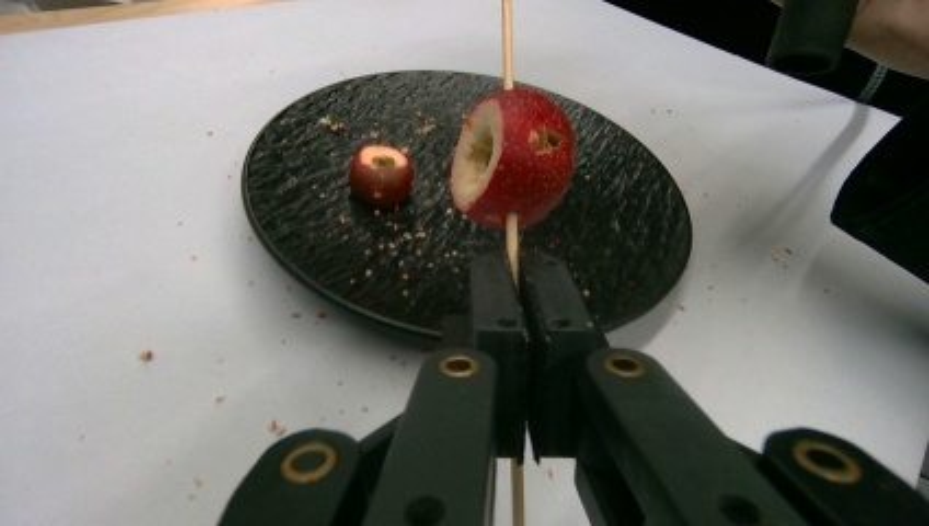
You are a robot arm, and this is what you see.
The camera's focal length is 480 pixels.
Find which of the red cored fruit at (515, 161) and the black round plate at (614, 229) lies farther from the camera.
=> The black round plate.
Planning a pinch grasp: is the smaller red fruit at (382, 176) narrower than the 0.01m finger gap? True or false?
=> False.
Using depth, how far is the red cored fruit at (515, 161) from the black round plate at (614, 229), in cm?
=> 15.5cm.
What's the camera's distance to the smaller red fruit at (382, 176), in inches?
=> 8.2in.
